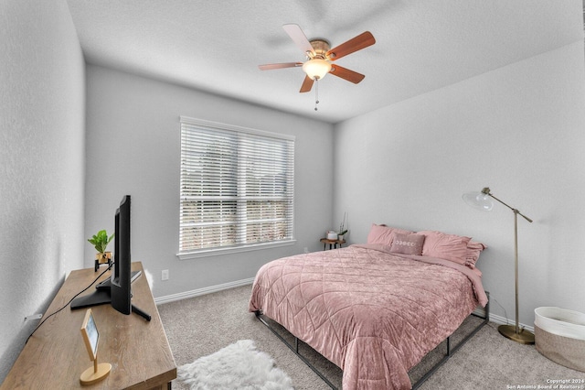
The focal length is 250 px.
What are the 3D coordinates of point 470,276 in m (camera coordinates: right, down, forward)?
(1.70, 0.78, 2.43)

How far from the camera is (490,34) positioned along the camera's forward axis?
7.18 ft

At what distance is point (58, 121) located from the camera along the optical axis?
161 cm

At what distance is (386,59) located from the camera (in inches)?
102

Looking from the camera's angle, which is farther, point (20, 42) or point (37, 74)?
point (37, 74)

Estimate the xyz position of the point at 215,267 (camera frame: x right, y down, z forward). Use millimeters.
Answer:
(-1057, 995, 3463)

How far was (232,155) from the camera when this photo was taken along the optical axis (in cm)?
362

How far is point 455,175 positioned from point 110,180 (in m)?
4.02

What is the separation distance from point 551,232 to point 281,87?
3230 millimetres

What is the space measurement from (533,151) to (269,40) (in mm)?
2803

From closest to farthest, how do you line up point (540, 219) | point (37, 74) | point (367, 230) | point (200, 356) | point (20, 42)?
1. point (20, 42)
2. point (37, 74)
3. point (200, 356)
4. point (540, 219)
5. point (367, 230)

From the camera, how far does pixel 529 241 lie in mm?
2543

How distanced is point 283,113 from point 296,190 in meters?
1.28

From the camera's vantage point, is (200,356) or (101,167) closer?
(200,356)

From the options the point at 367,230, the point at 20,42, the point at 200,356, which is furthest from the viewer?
the point at 367,230

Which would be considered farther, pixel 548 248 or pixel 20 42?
pixel 548 248

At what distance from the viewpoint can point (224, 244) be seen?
3.56 m

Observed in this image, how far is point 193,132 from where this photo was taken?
130 inches

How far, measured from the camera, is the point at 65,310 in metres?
1.21

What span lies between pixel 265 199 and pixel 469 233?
8.91 feet

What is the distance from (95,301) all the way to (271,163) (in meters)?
3.01

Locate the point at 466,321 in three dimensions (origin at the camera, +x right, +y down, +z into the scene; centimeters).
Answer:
(185, 135, 269)

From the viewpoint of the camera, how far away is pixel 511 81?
105 inches
